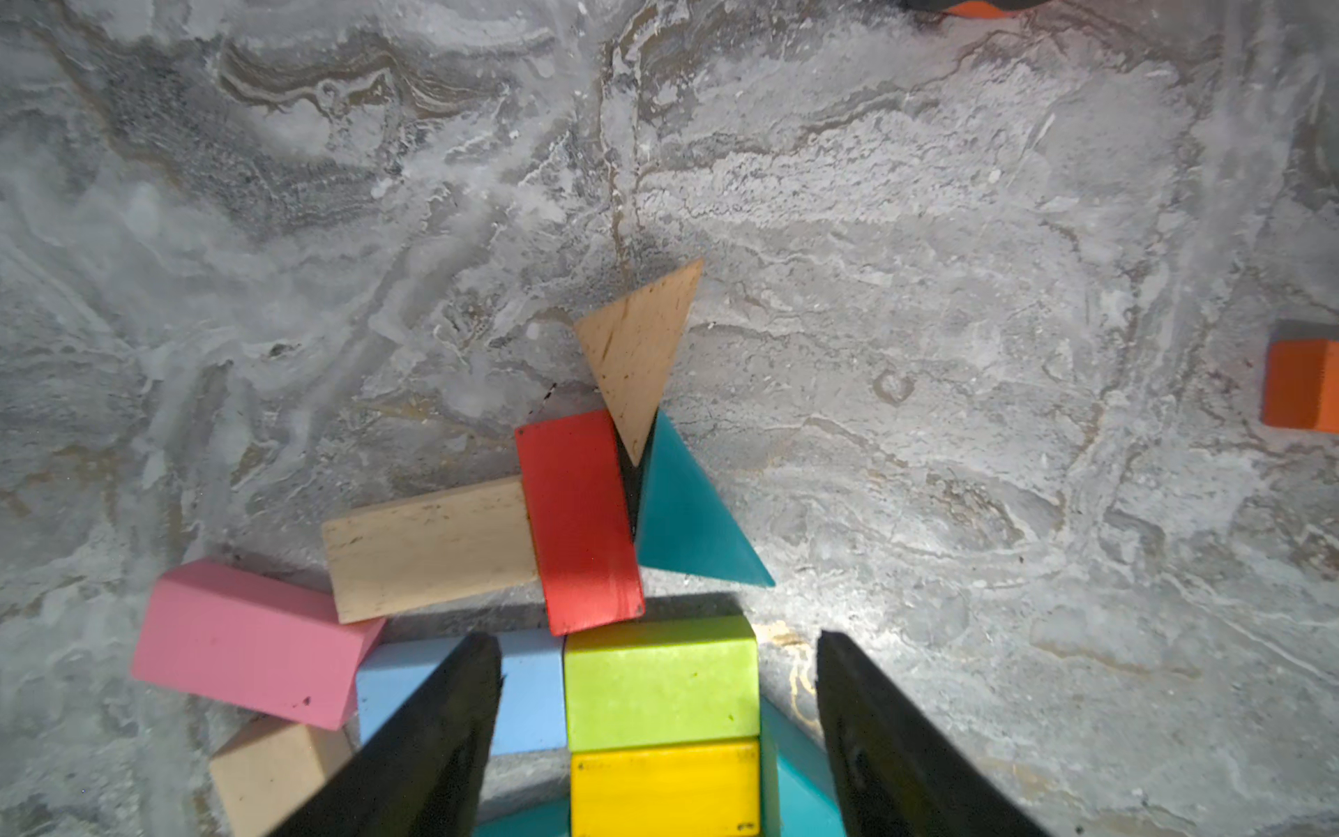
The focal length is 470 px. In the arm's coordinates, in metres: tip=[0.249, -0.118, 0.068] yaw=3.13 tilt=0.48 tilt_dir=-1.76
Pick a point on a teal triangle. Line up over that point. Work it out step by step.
Teal triangle: pixel (690, 538)
Where the gripper would land: (645, 569)
Error right in the image ≈ 0.013 m
Error up in the image ≈ 0.011 m
Image right, in the arm's axes = (cos(yaw), sin(yaw)) = (cos(3.13), sin(3.13)) = (-1.000, 0.012)
Image up, in the arm's axes = (-sin(yaw), cos(yaw)) = (-0.012, -1.000)
Move = error right · image right + error up · image up = 0.013 · (-1.000, 0.012) + 0.011 · (-0.012, -1.000) = (-0.013, -0.011) m
Target = tip + move = (0.249, -0.118) + (-0.013, -0.011) = (0.236, -0.129) m
Distance to move = √((-0.013)² + (-0.011)²) = 0.017 m
Lined up before the move (within 0.02 m)? 0.017 < 0.02, so yes
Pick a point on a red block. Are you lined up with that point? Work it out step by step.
Red block: pixel (569, 448)
Where the gripper would land: (645, 569)
Error right in the image ≈ -0.023 m
Error up in the image ≈ 0.035 m
Image right, in the arm's axes = (cos(yaw), sin(yaw)) = (cos(3.13), sin(3.13)) = (-1.000, 0.012)
Image up, in the arm's axes = (-sin(yaw), cos(yaw)) = (-0.012, -1.000)
Move = error right · image right + error up · image up = -0.023 · (-1.000, 0.012) + 0.035 · (-0.012, -1.000) = (0.023, -0.035) m
Target = tip + move = (0.249, -0.118) + (0.023, -0.035) = (0.272, -0.153) m
Distance to move = √(0.023² + (-0.035)²) = 0.042 m
Lined up (within 0.02 m)? 0.042 ≥ 0.02, so no
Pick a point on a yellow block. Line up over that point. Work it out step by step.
Yellow block: pixel (685, 789)
Where the gripper would land: (645, 569)
Error right in the image ≈ 0.013 m
Error up in the image ≈ -0.067 m
Image right, in the arm's axes = (cos(yaw), sin(yaw)) = (cos(3.13), sin(3.13)) = (-1.000, 0.012)
Image up, in the arm's axes = (-sin(yaw), cos(yaw)) = (-0.012, -1.000)
Move = error right · image right + error up · image up = 0.013 · (-1.000, 0.012) + (-0.067) · (-0.012, -1.000) = (-0.012, 0.067) m
Target = tip + move = (0.249, -0.118) + (-0.012, 0.067) = (0.237, -0.051) m
Distance to move = √((-0.012)² + 0.067²) = 0.068 m
Lined up before the move (within 0.02 m)? 0.068 ≥ 0.02, so no
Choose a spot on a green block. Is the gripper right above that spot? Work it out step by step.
Green block: pixel (662, 681)
Where the gripper would land: (645, 569)
Error right in the image ≈ 0.005 m
Error up in the image ≈ -0.034 m
Image right, in the arm's axes = (cos(yaw), sin(yaw)) = (cos(3.13), sin(3.13)) = (-1.000, 0.012)
Image up, in the arm's axes = (-sin(yaw), cos(yaw)) = (-0.012, -1.000)
Move = error right · image right + error up · image up = 0.005 · (-1.000, 0.012) + (-0.034) · (-0.012, -1.000) = (-0.005, 0.034) m
Target = tip + move = (0.249, -0.118) + (-0.005, 0.034) = (0.244, -0.084) m
Distance to move = √((-0.005)² + 0.034²) = 0.034 m
Lined up (within 0.02 m)? 0.034 ≥ 0.02, so no
